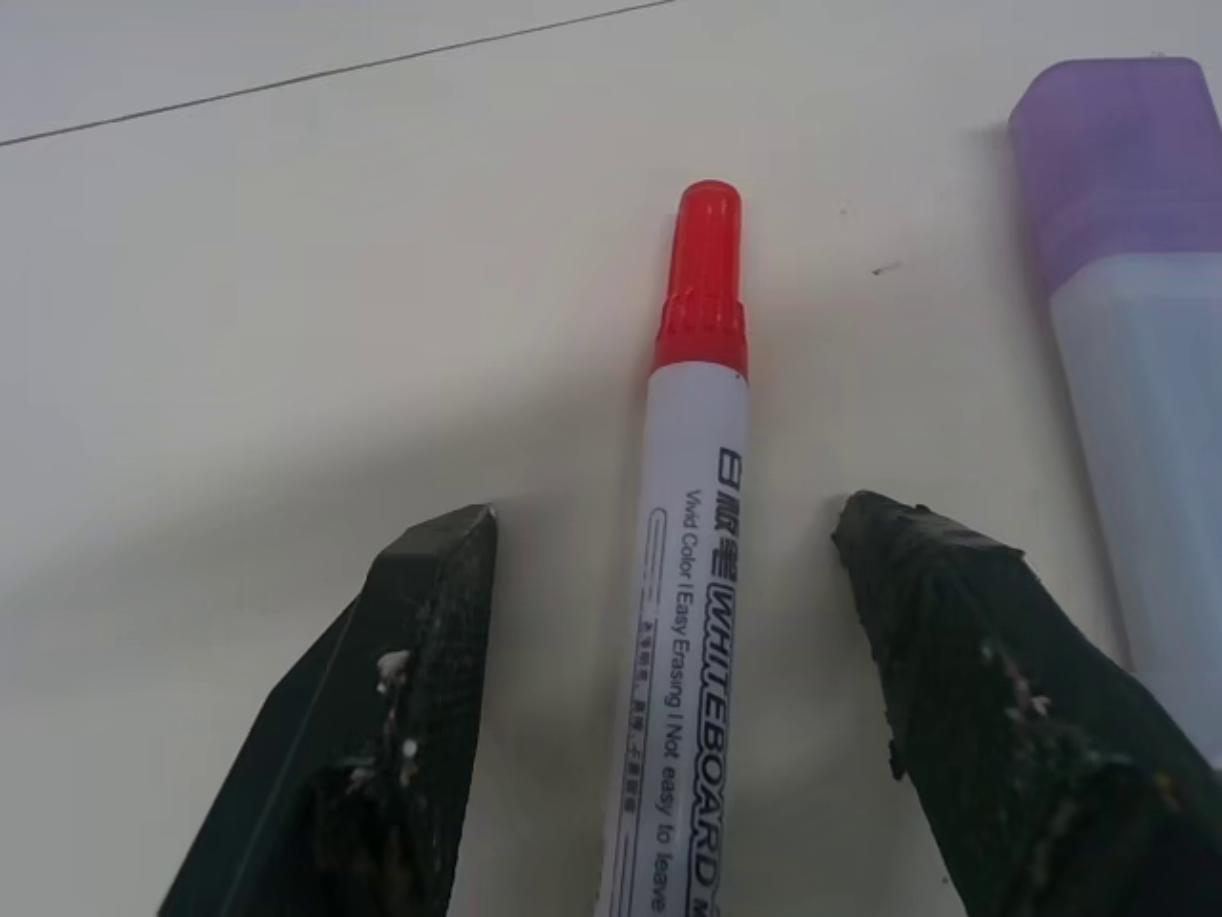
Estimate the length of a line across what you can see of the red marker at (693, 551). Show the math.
Real size ~ 1.3 cm
Endpoints: (637, 546), (738, 555)
Apparent size = sqrt((738 - 637)**2 + (555 - 546)**2) = 101 px
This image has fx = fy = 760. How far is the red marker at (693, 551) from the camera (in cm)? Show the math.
Depth = focal length * real size / apparent size = 760 * 1.3 / 101 = 9.8 cm
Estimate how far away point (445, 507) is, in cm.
11.2
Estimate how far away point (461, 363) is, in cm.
12.1
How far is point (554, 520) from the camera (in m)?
0.111
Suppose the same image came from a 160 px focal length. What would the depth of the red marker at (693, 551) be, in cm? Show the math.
Depth = focal length * real size / apparent size = 160 * 1.3 / 101 = 2.1 cm
